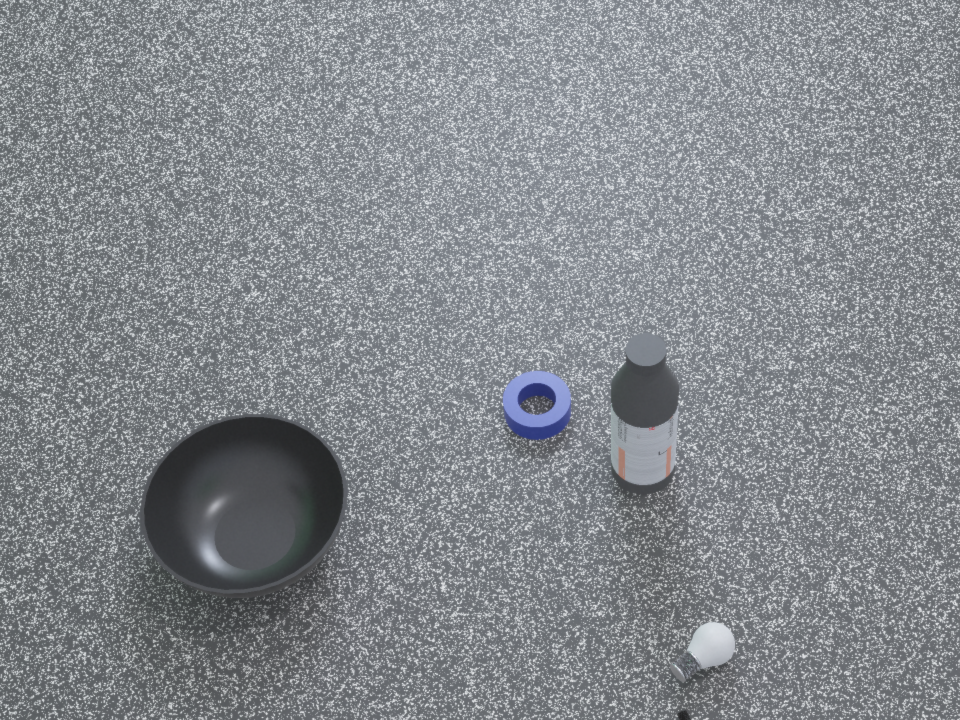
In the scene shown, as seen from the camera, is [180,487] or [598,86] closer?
[180,487]

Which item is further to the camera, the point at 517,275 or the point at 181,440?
the point at 517,275

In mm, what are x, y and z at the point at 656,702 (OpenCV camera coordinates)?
(131, 255, 1314)

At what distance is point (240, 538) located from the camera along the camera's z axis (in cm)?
141.3

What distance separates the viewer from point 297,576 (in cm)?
133.6

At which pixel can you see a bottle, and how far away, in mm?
(644, 417), 1327 mm

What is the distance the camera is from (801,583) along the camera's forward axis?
4.472 ft

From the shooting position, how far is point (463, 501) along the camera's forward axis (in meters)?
1.43

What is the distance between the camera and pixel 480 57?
1.71m

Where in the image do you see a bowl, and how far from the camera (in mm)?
(244, 505), 1431 mm

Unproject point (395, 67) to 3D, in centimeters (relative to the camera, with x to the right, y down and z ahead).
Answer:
(-8.2, -28.4, 171.4)

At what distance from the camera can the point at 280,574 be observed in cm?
138.8

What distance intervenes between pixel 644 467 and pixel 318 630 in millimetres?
284

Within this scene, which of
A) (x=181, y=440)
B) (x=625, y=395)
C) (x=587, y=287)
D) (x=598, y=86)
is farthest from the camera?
(x=598, y=86)

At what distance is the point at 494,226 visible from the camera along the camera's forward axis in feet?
5.22

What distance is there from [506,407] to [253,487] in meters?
0.22

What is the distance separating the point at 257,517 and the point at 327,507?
62mm

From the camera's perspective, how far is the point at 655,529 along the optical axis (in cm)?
139.9

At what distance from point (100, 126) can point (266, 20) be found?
0.664ft
